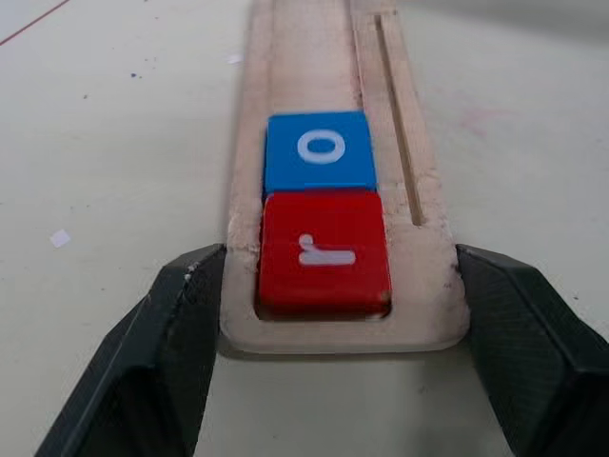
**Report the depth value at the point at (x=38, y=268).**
approx. 104 millimetres

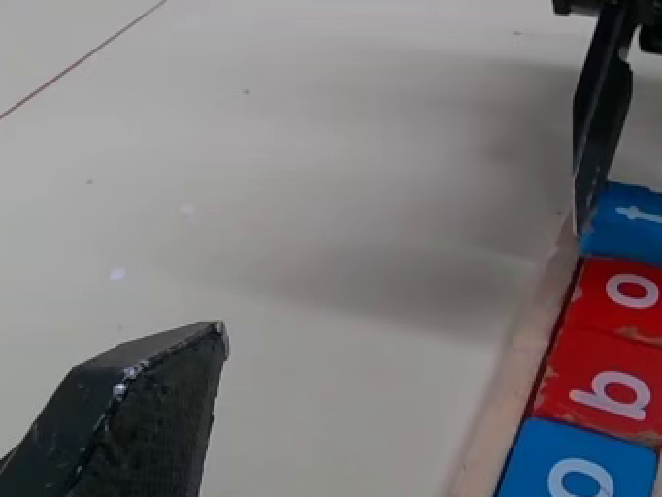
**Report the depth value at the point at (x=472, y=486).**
approx. 166 millimetres

